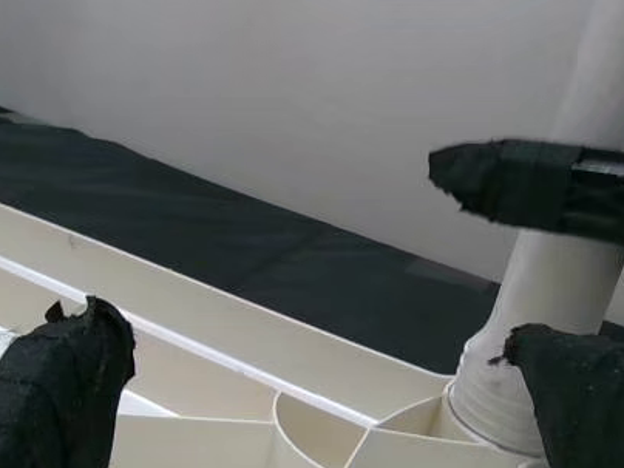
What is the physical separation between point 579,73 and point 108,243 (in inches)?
12.55

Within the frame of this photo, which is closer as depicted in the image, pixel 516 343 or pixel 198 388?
pixel 516 343

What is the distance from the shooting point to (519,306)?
240 mm

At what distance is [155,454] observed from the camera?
0.736ft

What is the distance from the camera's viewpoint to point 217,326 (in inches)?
11.97

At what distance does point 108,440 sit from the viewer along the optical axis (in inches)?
3.42

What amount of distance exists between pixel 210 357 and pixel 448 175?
0.443ft

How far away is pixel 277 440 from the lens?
0.752 ft

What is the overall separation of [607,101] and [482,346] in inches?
4.15

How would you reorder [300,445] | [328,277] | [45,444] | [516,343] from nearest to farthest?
[45,444] < [516,343] < [300,445] < [328,277]

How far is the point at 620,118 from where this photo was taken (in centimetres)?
19.5

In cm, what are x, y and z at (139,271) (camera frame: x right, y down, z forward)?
(-8.9, 1.9, 31.9)

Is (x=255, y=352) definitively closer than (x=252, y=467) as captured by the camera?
No

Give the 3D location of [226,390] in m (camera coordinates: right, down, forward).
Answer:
(-0.038, 0.069, 0.273)

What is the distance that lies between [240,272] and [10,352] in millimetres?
357

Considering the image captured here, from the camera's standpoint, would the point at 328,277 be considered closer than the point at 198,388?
No

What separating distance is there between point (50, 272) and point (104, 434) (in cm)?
27.9

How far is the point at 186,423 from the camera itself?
22.5 cm

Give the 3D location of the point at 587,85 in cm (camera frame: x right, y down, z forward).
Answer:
(8.6, -4.6, 20.2)

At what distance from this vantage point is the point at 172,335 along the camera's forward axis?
297mm

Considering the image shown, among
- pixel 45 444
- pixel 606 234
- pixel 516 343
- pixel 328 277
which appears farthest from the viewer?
pixel 328 277

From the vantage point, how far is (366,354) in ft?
0.932

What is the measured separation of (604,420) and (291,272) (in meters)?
0.378
